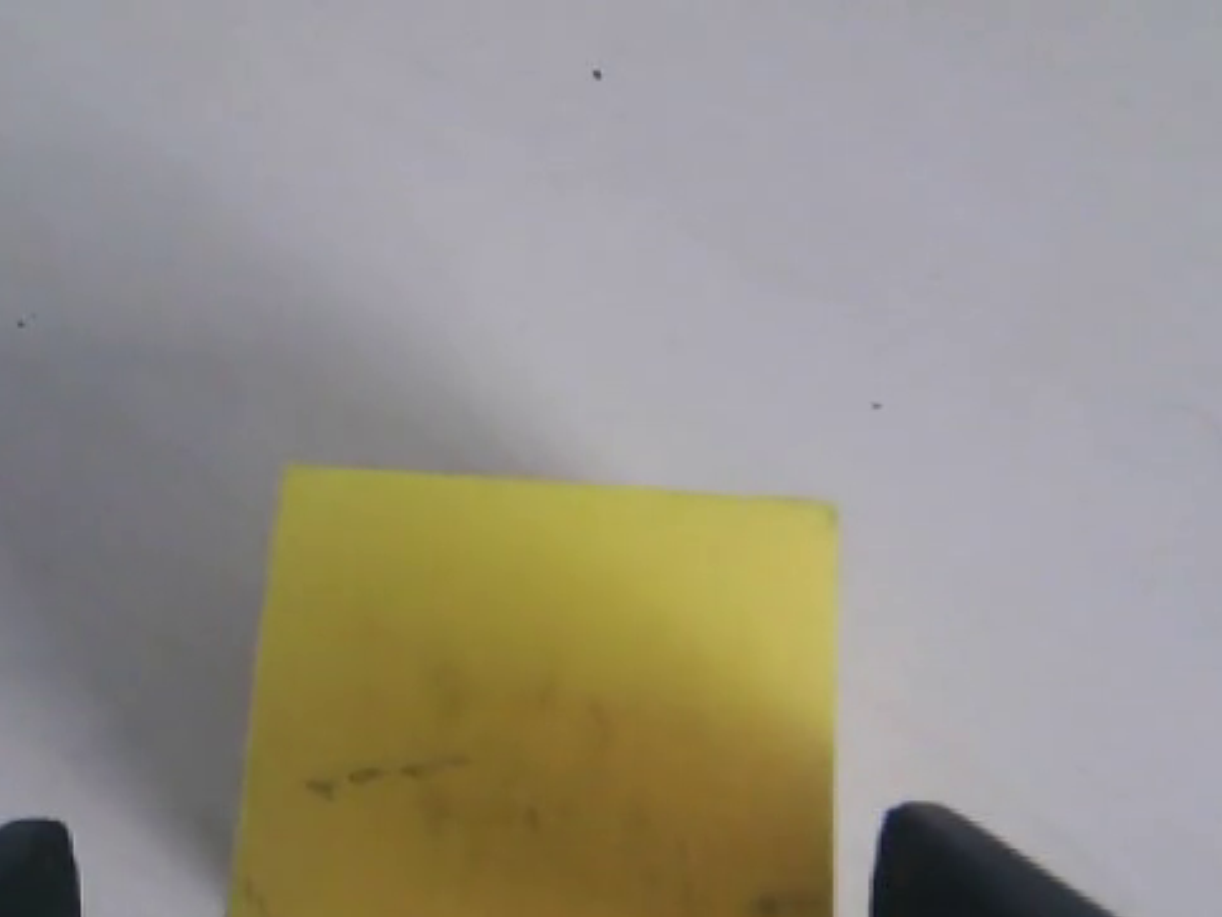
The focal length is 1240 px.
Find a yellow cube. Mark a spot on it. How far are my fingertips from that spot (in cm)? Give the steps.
Where the fingertips would meet: at (476, 906), depth ≈ 12.0 cm
Yellow cube: at (533, 852), depth ≈ 12.4 cm
Forward = object depth - fingertip depth = 12.4 - 12.0 = 0.4 cm
Right of the fingertips ≈ 0.6 cm
Down from the fingertips ≈ -0.4 cm
Straight-line distance = √(forward² + right² + down²) = √(0.4² + 0.6² + (-0.4)²) = 0.8 cm
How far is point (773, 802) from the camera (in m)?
0.124
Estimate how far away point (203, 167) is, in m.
0.211
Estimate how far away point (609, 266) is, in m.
0.203
